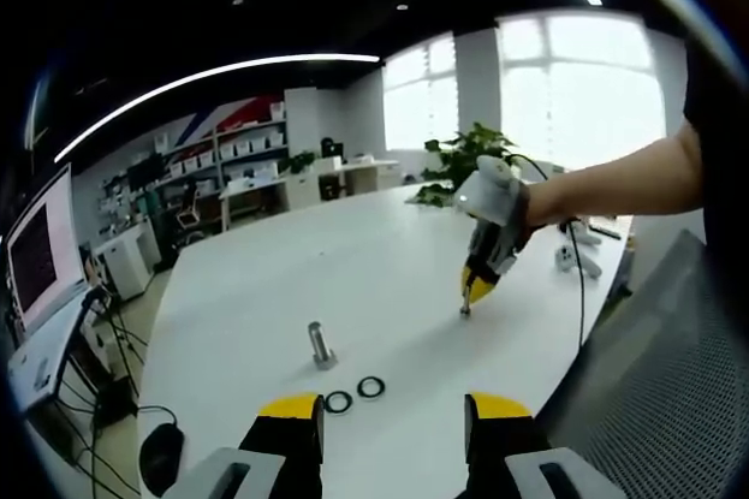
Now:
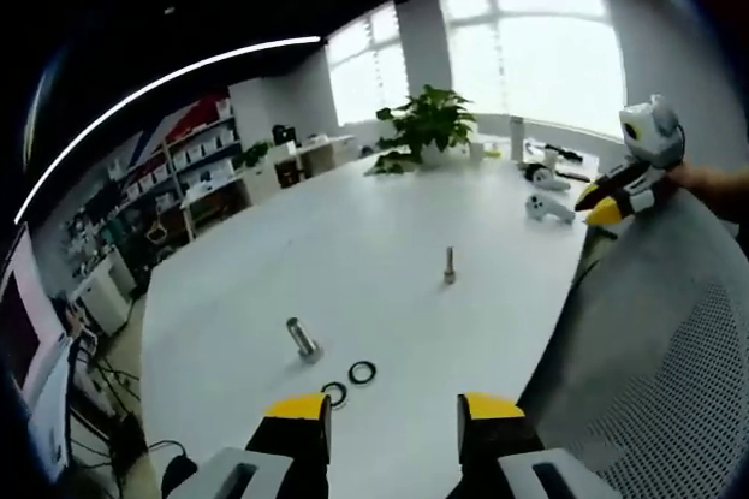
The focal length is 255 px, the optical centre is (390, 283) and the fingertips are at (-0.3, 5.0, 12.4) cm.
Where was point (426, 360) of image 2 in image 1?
[434, 386]
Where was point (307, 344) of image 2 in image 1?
[323, 350]
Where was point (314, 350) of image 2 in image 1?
[329, 357]
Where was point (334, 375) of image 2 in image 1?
[343, 385]
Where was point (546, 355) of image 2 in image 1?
[553, 397]
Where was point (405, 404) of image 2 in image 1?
[408, 424]
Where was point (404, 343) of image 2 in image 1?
[416, 367]
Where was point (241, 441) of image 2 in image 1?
[235, 441]
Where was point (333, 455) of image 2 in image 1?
[327, 456]
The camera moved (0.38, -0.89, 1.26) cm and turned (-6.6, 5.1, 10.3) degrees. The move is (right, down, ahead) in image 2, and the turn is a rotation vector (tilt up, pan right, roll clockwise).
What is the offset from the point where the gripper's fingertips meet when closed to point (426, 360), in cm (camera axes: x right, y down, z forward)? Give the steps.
Match in image 1: (434, 386)
Lens distortion: too large to triangulate
Estimated depth: about 29.8 cm
Right of the camera: about 4.3 cm
Down from the camera: about 9.3 cm
Offset = (right, down, depth) - fingertips = (4.3, 9.3, 29.8) - (-0.3, 5.0, 12.4) = (4.6, 4.3, 17.4) cm
Between the fingers? no
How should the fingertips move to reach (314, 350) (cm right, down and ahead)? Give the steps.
Match in image 1: (329, 357)
Lens distortion: too large to triangulate
Estimated depth: about 31.6 cm
Right of the camera: about -10.0 cm
Down from the camera: about 8.8 cm
Offset = (right, down, depth) - fingertips = (-10.0, 8.8, 31.6) - (-0.3, 5.0, 12.4) = (-9.7, 3.8, 19.2) cm
Between the fingers? no
